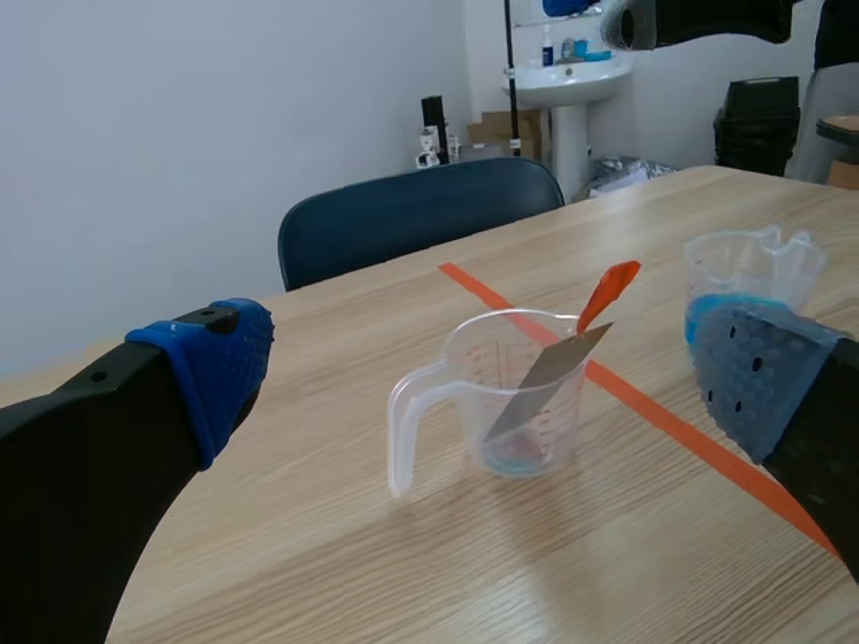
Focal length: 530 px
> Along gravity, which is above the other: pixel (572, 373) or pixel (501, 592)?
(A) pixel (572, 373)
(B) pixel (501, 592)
A
